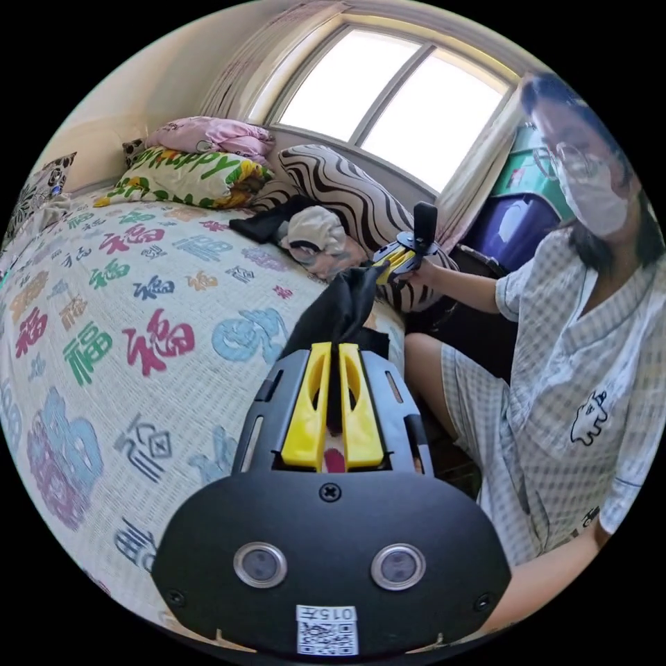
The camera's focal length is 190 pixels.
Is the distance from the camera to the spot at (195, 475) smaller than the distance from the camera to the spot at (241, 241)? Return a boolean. true
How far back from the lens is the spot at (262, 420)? approximately 7.3cm
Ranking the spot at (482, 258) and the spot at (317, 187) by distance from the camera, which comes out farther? the spot at (317, 187)
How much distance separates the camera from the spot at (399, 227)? approximately 60.1cm
